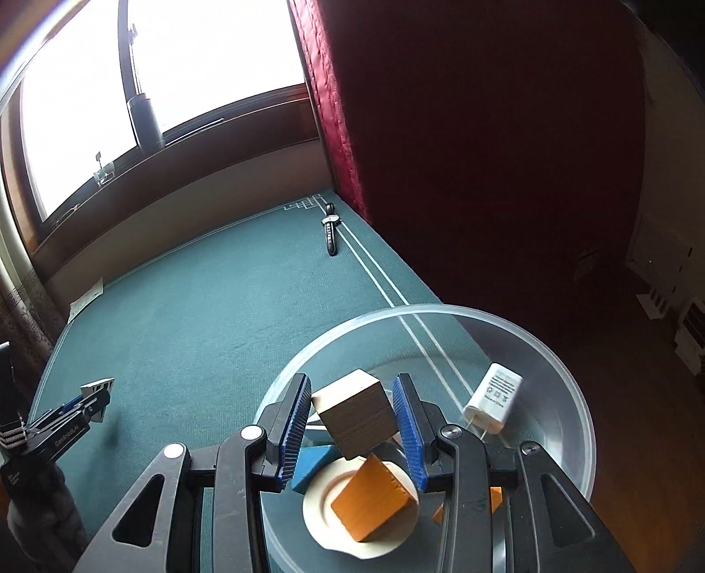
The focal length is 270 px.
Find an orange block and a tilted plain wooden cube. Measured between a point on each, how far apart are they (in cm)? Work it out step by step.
Orange block: at (375, 502), depth ~ 10.2 cm
Tilted plain wooden cube: at (356, 414), depth ~ 10.7 cm
Offset across the image ~ 4.6 cm
Depth offset = 10.7 - 10.2 = 0.5 cm
Straight-line distance = sqrt(offset across the image**2 + depth offset**2) = sqrt(4.6**2 + 0.5**2) = 4.6 cm
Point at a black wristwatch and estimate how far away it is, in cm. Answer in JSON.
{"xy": [329, 226], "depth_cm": 38.8}
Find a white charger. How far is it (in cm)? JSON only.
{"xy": [493, 399], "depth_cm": 15.5}
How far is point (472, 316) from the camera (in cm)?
20.0
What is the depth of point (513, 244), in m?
0.55
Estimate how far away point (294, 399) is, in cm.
9.9
